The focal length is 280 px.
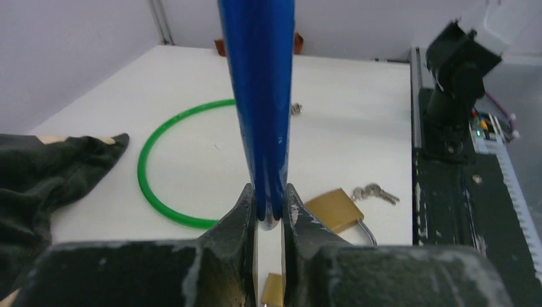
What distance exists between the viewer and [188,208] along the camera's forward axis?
380mm

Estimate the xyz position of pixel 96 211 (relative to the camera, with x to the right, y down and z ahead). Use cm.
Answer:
(-25.3, 8.1, 38.8)

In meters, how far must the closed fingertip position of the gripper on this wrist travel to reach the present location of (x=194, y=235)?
0.239

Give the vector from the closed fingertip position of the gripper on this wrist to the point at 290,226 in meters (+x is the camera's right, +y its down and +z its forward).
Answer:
(0.007, 0.004, -0.061)

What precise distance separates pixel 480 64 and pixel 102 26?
79.8cm

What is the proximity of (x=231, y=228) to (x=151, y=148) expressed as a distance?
0.443 meters

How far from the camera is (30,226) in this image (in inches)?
12.56

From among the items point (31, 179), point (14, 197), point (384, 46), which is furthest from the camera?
point (384, 46)

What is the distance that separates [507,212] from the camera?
336 mm

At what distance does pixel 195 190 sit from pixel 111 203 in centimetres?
12.2

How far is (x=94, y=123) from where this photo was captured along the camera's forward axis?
54.6cm

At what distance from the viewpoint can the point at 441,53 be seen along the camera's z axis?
38.6 centimetres

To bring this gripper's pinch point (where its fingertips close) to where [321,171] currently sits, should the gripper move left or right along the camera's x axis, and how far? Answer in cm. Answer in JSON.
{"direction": "right", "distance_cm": 7.1}

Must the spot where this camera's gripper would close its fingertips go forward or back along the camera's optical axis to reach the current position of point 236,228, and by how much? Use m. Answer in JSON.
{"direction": "back", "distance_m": 0.063}

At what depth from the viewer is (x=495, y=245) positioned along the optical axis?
1.009 ft

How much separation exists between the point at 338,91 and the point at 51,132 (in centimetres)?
57.4

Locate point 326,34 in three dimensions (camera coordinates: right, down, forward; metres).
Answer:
(0.135, -0.320, 0.732)

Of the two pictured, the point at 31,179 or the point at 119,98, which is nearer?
the point at 31,179

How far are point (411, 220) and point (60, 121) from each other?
26.20 inches

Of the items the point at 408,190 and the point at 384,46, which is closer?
the point at 408,190

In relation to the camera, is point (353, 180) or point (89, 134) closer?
point (353, 180)

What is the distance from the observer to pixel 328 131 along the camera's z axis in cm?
47.8

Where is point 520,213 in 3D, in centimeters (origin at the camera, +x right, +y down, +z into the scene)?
(30.2, 7.3, 33.6)

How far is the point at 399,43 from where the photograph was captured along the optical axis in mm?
694

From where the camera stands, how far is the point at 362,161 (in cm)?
42.0

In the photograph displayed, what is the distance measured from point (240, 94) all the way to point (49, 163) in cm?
41.5

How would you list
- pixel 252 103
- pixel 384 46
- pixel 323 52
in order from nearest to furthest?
1. pixel 252 103
2. pixel 384 46
3. pixel 323 52
